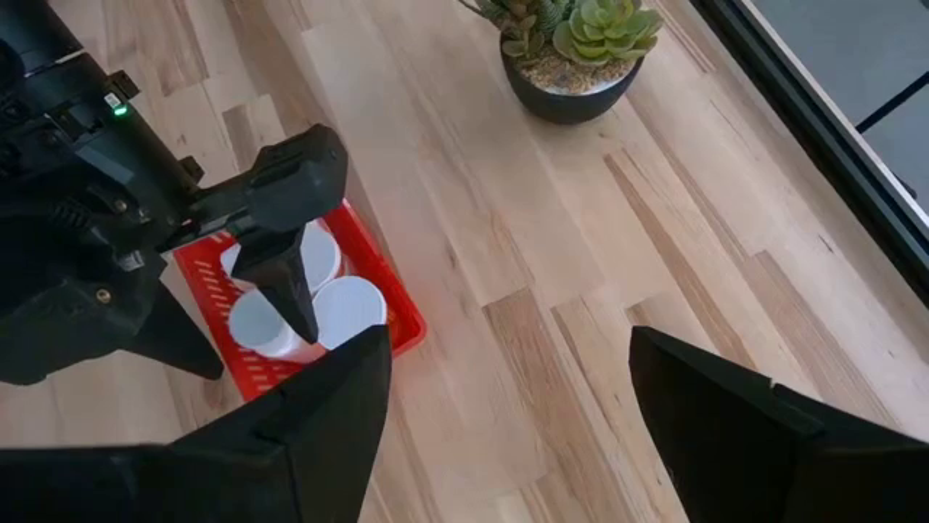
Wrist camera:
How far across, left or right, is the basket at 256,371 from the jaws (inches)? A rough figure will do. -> left by 6 in
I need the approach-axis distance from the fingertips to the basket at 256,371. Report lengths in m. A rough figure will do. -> 0.15 m
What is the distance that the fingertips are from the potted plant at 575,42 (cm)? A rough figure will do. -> 27 cm
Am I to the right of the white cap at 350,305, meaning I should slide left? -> yes
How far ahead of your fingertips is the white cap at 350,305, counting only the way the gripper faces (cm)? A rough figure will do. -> 15 cm
